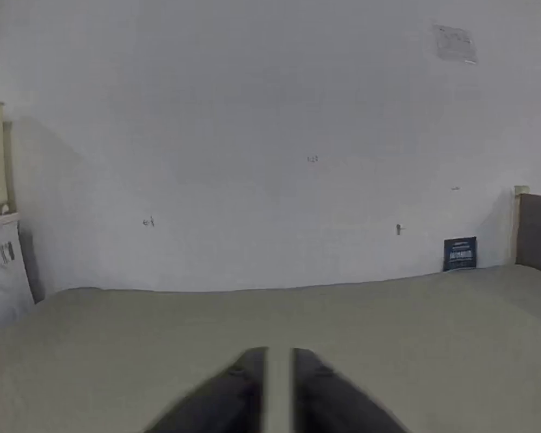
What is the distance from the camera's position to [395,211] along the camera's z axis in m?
1.139

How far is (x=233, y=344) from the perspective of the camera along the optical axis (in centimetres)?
72.9

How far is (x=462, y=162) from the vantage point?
111.3cm

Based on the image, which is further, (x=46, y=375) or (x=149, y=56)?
(x=149, y=56)

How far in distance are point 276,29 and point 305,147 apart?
0.480m

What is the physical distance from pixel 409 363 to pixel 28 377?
0.891m

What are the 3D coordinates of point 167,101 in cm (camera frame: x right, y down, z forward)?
(-39.1, -43.8, 107.7)

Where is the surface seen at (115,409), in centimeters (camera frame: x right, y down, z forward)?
(-30.5, 37.1, 47.1)

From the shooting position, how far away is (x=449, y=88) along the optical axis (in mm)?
1072

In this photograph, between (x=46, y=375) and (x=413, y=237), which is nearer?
(x=46, y=375)

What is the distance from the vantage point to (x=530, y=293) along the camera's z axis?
760mm

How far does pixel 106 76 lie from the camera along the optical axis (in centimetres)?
105.8

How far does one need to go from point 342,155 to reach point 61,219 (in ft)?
3.914

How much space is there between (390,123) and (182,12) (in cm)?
93.6

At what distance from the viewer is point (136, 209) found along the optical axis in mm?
1131

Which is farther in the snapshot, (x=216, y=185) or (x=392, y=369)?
(x=216, y=185)

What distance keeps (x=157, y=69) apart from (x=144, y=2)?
332 millimetres

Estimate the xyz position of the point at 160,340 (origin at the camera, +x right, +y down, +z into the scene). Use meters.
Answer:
(-0.300, 0.331, 0.753)

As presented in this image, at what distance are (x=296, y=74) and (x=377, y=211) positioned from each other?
604 mm

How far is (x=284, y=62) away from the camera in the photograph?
3.482 feet

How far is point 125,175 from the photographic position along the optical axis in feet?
3.655
